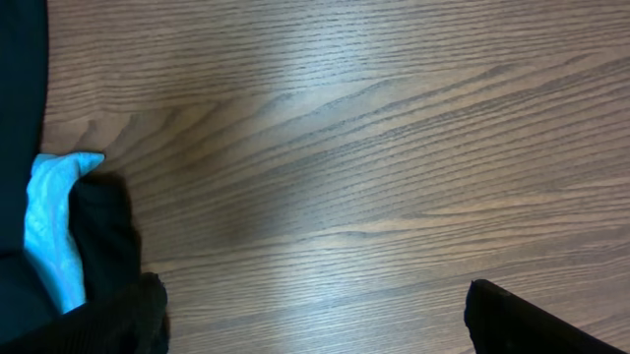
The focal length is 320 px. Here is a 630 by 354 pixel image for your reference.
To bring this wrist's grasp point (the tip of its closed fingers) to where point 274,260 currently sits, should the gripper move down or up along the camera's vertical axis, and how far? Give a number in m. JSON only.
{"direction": "down", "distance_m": 0.040}

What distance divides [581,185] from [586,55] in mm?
120

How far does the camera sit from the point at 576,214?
31.5 centimetres

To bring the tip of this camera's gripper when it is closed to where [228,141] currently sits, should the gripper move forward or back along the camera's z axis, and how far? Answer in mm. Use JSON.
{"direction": "forward", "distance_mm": 158}

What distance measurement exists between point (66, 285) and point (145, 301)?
0.225m

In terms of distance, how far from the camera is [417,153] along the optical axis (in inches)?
10.89

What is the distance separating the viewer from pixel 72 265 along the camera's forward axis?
0.791 feet

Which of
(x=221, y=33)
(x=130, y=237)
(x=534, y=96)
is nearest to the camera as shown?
(x=221, y=33)

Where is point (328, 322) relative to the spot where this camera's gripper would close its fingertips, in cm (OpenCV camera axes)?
(1.3, 10.6, 21.5)

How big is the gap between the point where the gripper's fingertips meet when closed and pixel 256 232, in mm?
189

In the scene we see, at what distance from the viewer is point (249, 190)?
26.6 centimetres

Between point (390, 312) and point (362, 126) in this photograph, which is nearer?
point (362, 126)

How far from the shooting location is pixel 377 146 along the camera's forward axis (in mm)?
270

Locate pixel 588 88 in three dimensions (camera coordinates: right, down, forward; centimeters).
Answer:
(24.1, -8.0, 28.1)

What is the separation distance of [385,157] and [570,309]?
0.924 feet

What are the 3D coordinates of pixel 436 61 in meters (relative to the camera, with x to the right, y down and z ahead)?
(0.098, -0.095, 0.258)

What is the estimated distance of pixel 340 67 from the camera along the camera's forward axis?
25.0 cm

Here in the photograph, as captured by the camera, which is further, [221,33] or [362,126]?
[362,126]

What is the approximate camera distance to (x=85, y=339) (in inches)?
2.53

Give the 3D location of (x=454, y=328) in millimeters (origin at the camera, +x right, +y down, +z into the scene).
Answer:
(145, 158, 333)

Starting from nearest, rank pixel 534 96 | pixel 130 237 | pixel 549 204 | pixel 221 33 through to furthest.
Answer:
pixel 221 33 → pixel 130 237 → pixel 534 96 → pixel 549 204

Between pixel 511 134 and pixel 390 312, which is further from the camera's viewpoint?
pixel 390 312

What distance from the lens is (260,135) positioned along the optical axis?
256 mm

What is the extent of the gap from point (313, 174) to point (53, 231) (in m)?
0.198

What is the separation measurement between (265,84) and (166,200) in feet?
0.404

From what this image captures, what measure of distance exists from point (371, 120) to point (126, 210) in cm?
21.0

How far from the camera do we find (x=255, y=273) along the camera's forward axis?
28.7cm
